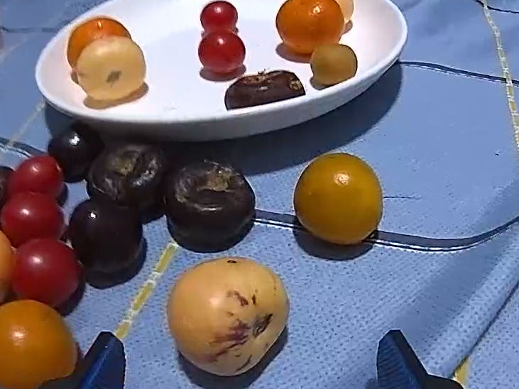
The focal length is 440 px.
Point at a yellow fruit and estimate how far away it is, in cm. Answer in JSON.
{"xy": [339, 198], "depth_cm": 16.6}
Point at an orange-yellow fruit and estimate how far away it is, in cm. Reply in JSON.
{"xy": [311, 21], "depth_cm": 25.8}
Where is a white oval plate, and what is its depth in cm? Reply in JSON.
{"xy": [172, 2], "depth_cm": 35.3}
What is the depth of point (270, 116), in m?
0.20
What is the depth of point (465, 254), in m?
0.17
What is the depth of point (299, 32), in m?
0.26
